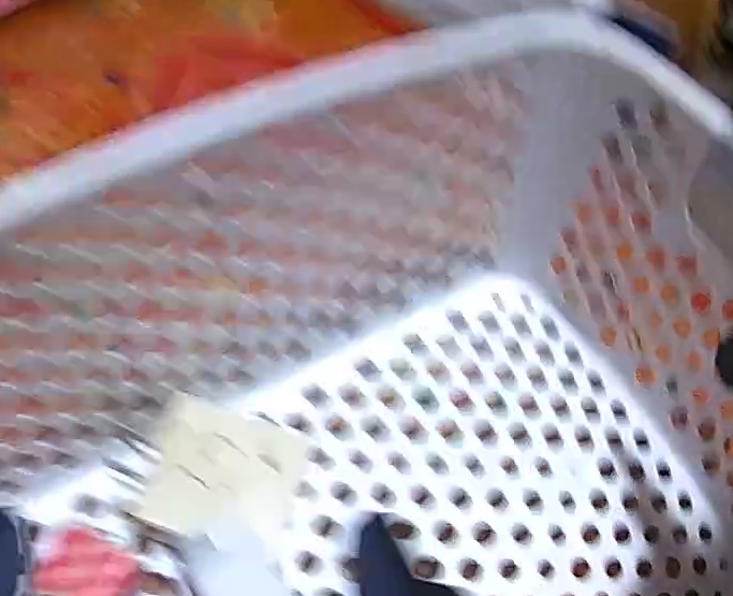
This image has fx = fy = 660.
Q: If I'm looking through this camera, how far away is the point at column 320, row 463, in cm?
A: 22.9cm.
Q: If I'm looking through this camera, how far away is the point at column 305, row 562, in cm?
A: 21.0cm.
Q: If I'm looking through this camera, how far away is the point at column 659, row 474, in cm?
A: 24.8cm.
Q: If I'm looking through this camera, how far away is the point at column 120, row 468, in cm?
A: 21.8cm.
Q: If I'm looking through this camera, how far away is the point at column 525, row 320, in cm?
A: 28.1cm.
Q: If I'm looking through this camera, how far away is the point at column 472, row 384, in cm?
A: 25.7cm.
